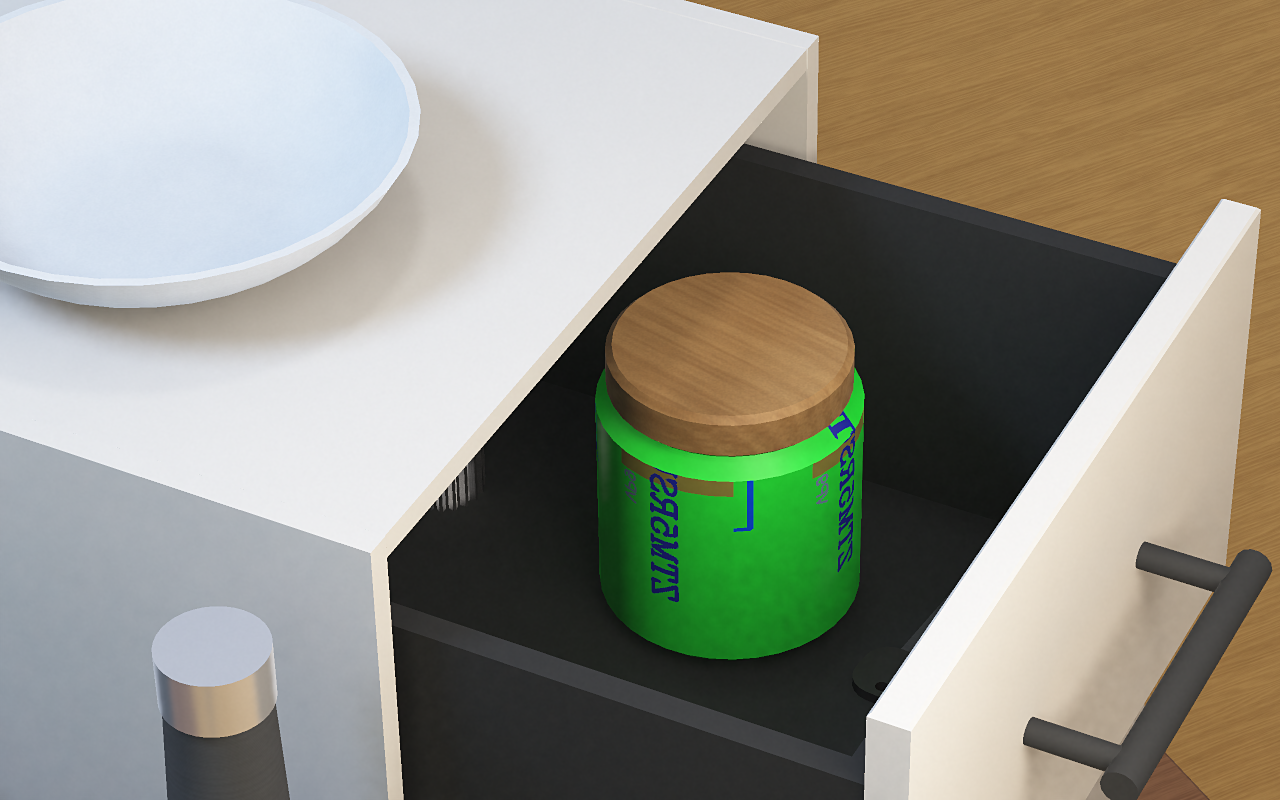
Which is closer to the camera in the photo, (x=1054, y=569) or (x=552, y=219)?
(x=1054, y=569)

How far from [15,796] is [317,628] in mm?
152

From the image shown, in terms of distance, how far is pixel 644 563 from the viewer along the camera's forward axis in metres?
1.185

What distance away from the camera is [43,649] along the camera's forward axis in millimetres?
1107

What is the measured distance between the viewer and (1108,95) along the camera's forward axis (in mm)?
2829

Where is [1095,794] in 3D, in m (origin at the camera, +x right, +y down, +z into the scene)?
(0.142, 0.123, 1.258)

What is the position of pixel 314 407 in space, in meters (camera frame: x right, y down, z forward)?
(-0.086, 0.002, 1.068)

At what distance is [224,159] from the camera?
1153 millimetres

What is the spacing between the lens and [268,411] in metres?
1.067

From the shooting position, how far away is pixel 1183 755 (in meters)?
2.300

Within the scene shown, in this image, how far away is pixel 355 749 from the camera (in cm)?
106.8

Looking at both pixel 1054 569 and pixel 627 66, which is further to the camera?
pixel 627 66

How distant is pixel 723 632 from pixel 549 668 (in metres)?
0.158

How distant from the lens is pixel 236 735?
100.0 centimetres

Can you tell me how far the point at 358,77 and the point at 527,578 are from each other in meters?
0.176

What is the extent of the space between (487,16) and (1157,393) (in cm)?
24.7

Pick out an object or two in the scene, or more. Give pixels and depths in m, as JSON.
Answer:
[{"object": "bowl", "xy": [189, 144], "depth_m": 1.159}]
